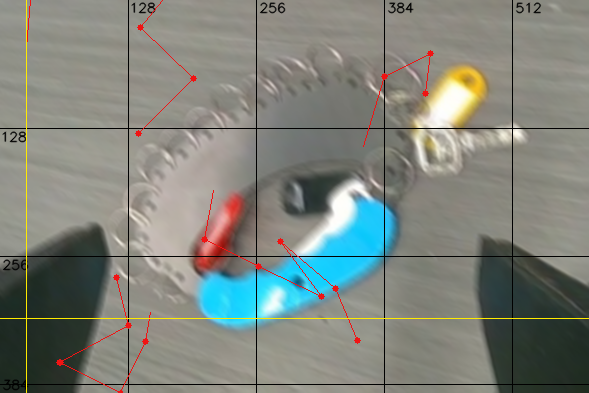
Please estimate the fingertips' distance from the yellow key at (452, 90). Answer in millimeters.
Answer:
roughly 221 millimeters
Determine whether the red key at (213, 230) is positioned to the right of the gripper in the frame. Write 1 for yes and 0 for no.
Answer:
0
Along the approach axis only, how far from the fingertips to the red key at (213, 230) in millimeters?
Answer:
About 133 millimeters.
